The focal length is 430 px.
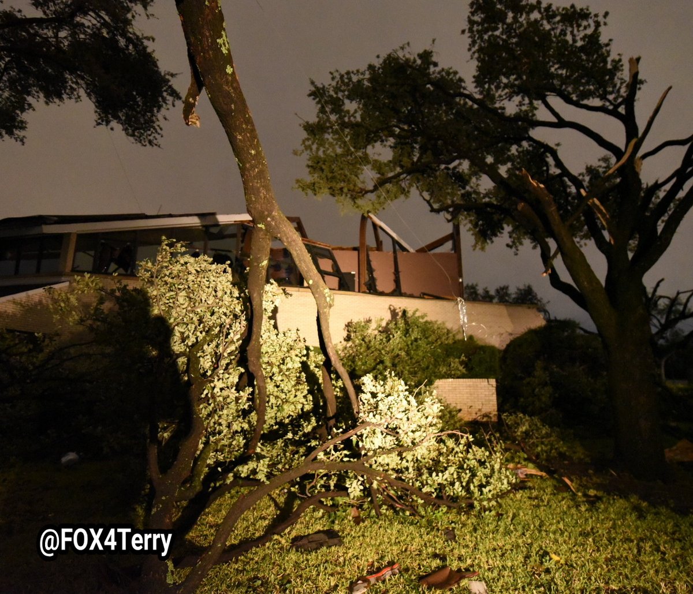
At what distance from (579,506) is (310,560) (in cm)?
401

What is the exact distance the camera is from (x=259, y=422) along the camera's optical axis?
5352mm

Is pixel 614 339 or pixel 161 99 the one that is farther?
pixel 161 99

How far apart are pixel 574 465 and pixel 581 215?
21.3ft

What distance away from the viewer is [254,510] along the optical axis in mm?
5949

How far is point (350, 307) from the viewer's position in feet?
43.5

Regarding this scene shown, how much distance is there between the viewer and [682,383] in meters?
21.9

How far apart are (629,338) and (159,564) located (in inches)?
325

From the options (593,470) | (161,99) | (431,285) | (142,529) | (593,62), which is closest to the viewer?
(142,529)

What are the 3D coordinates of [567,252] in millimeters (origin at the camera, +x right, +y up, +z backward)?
(4231, 850, -8281)

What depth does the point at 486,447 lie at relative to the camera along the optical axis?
827 cm

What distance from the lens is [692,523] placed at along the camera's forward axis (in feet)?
18.2

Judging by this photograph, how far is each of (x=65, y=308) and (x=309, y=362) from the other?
13.1ft

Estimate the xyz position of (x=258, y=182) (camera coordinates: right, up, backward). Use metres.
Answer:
(-0.92, 1.20, -4.51)

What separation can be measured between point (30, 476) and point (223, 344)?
419cm

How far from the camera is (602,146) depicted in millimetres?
9211

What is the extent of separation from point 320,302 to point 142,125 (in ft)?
35.3

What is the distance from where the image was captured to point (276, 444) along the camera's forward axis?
226 inches

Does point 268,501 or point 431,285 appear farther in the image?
point 431,285

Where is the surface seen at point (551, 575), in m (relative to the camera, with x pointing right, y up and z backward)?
(1.99, -2.70, -4.20)

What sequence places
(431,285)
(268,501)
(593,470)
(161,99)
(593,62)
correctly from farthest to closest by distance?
(431,285), (161,99), (593,62), (593,470), (268,501)

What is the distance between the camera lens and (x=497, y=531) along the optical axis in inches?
203

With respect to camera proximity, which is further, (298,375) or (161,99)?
(161,99)
